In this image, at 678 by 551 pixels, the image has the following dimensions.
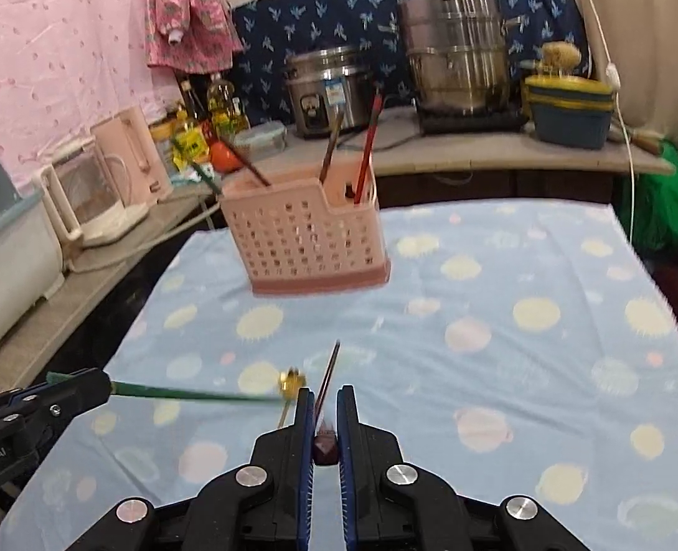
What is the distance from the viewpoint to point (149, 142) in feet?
2.400

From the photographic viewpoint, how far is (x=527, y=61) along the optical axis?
0.968 metres

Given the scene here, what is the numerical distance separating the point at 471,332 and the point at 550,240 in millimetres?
221

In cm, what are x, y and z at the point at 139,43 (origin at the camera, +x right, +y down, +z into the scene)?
(-66.4, -80.9, 101.1)

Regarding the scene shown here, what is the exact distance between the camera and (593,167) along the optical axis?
649 millimetres

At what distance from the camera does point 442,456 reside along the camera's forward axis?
0.264 metres

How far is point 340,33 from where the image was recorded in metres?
1.114

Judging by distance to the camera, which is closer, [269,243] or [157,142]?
[269,243]

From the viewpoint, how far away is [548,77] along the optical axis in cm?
78.4

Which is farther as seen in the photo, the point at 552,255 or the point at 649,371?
the point at 552,255

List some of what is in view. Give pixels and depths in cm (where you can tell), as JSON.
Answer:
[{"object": "dark red chopstick", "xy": [329, 373], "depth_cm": 36.3}, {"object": "green chopstick", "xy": [202, 396]}, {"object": "small gold ornament", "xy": [291, 383]}, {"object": "pink slotted utensil basket", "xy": [306, 236], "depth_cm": 45.0}]

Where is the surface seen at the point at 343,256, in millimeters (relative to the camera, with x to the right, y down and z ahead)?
(5, -22, 459)

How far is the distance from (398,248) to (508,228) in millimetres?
167

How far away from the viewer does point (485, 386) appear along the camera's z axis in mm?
309

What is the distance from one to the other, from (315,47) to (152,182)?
757 millimetres

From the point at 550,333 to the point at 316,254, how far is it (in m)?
0.278

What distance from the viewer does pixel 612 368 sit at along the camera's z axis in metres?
0.281

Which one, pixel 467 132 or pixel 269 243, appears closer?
pixel 269 243
